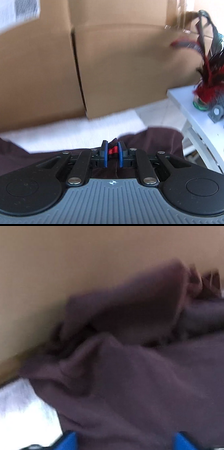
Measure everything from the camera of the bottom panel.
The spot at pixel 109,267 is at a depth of 188 millimetres.
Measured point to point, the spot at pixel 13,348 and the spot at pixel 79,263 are 90 millimetres apart.
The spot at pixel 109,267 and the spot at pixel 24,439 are 150 millimetres apart.
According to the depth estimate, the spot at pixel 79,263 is 174 millimetres from the camera.
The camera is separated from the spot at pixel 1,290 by 160 millimetres.
